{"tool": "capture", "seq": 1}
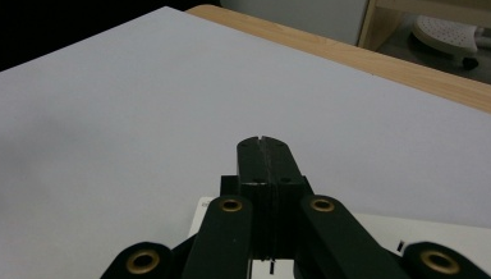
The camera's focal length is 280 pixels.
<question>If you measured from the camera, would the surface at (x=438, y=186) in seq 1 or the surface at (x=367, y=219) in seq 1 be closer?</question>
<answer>surface at (x=367, y=219) in seq 1</answer>
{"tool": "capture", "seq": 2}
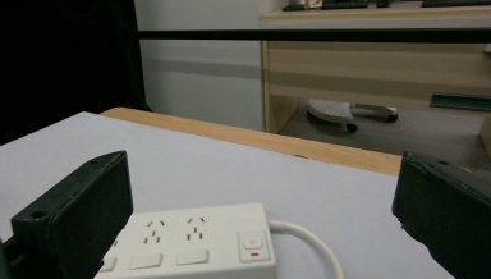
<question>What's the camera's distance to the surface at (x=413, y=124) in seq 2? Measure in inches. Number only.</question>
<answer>72.9</answer>
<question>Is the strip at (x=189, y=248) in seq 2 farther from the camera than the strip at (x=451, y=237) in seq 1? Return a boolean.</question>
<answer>True</answer>
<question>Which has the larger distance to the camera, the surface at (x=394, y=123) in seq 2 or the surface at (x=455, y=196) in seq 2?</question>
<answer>surface at (x=394, y=123) in seq 2</answer>
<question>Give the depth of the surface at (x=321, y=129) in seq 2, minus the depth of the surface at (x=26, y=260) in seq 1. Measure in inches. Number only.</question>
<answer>65.8</answer>
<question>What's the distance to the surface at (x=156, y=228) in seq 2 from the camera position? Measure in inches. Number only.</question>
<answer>11.5</answer>
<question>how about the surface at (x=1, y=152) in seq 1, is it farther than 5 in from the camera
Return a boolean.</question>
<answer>True</answer>
